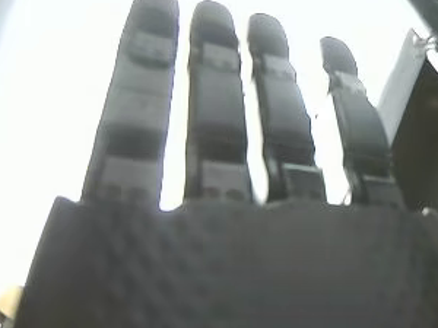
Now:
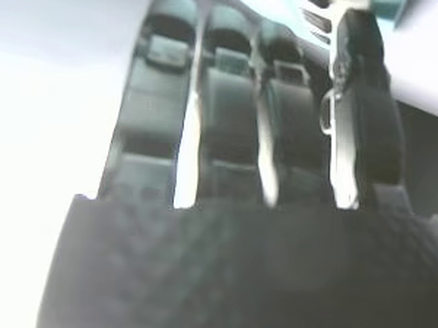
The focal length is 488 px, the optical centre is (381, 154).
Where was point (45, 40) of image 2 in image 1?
out of view
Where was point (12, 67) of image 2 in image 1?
out of view
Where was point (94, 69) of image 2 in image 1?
out of view
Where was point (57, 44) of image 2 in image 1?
out of view
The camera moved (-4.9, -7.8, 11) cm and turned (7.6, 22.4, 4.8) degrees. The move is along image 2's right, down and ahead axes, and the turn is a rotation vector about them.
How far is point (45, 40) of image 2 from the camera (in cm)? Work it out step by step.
Match in image 1: out of view, so can't triangulate
Estimated depth ≈ 43.2 cm
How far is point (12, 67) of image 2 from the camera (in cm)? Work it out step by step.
Match in image 1: out of view, so can't triangulate
Estimated depth ≈ 40.6 cm
